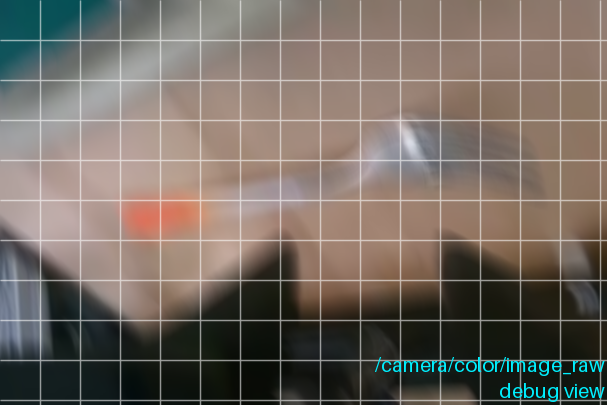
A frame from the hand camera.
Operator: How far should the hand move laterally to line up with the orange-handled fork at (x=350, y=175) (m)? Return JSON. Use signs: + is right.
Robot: {"right_m": -0.004}
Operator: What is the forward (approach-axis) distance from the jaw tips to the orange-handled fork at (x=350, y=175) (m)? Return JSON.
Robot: {"estimate_m": 0.071}
